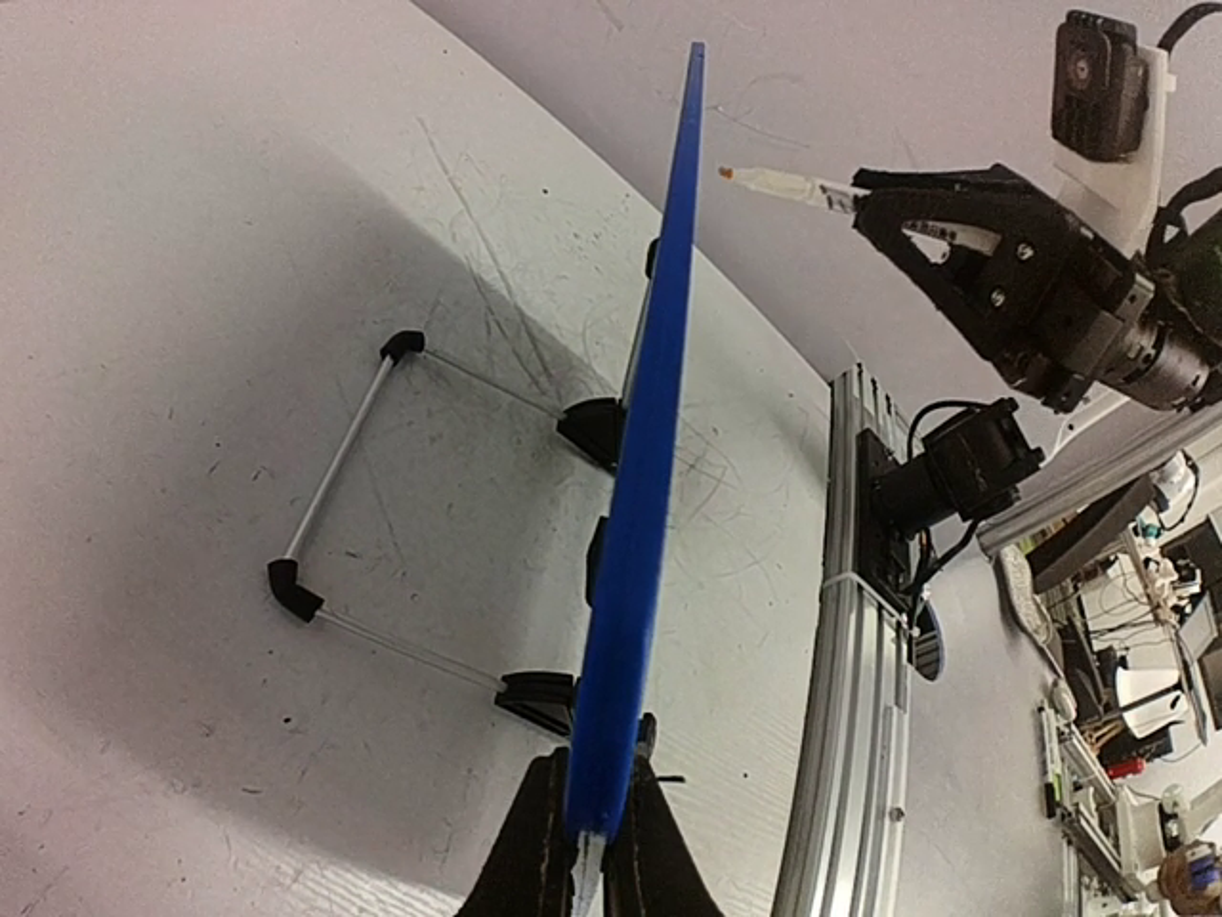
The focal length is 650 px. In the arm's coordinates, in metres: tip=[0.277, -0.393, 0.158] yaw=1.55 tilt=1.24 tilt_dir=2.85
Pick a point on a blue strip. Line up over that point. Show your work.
Blue strip: at (617, 644)
Going straight down, the gripper lands at: (326, 824)
Error right in the image ≈ -0.027 m, ignoring height (the point only appears right of the landing spot because of the viewpoint)
Error up in the image ≈ 0.003 m
Image right, in the arm's axes = (cos(yaw), sin(yaw)) = (cos(1.55), sin(1.55)) = (0.021, 1.000)
Image up, in the arm's axes = (-sin(yaw), cos(yaw)) = (-1.000, 0.021)
Move = error right * image right + error up * image up = -0.027 * (0.021, 1.000) + 0.003 * (-1.000, 0.021) = (-0.004, -0.027) m
New position = tip + move = (0.277, -0.393) + (-0.004, -0.027) = (0.273, -0.420) m
Distance to move = sqrt((-0.004)^2 + (-0.027)^2) = 0.027 m
Lined up before the move (within 0.02 m)? 0.027 >= 0.02, so no
